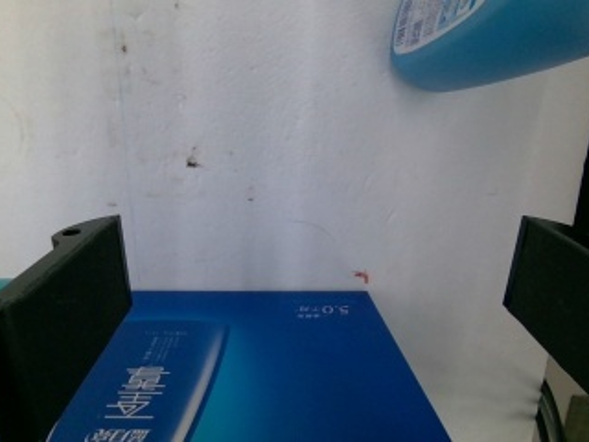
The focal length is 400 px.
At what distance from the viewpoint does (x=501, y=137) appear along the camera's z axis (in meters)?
0.259

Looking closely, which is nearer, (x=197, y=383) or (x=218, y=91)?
(x=197, y=383)

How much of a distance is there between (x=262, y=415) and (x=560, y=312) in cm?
11.4

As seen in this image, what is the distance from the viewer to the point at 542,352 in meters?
0.301

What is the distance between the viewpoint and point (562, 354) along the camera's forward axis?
3.32 inches

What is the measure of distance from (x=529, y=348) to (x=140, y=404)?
27.5 cm

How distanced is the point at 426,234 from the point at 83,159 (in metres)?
0.225

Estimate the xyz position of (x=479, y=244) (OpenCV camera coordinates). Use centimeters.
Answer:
(12.6, 1.6, 27.5)

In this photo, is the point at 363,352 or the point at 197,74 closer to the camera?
the point at 363,352

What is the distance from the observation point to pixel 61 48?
224 mm

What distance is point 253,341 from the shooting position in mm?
207

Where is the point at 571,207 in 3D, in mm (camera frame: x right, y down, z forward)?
(188, -9, 276)

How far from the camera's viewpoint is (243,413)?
156 millimetres

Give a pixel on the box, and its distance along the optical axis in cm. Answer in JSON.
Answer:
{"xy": [260, 369], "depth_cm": 18.4}

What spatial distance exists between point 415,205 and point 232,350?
0.489 ft

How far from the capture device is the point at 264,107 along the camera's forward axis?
9.51 inches

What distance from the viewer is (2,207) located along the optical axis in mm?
242

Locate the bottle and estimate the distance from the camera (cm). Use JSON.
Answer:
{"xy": [501, 37], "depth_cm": 13.6}

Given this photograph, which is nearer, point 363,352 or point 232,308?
point 363,352
